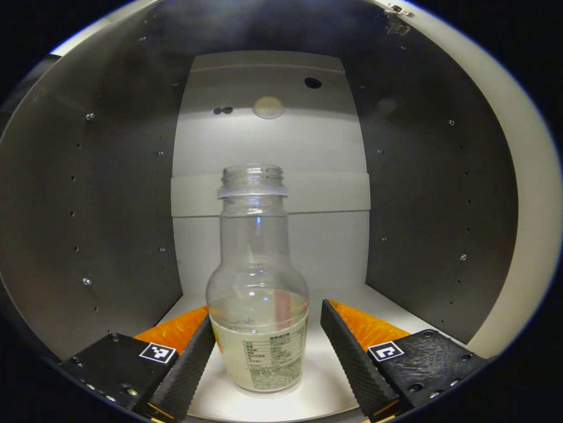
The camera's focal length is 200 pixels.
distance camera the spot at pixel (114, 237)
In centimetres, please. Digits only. 14.0
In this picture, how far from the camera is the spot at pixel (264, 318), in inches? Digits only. 3.4
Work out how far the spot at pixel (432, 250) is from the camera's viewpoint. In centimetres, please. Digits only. 17.3
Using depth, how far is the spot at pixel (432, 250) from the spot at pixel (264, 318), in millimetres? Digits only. 198
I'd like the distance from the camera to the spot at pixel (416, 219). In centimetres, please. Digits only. 20.4
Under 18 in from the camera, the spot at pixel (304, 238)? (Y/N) Y
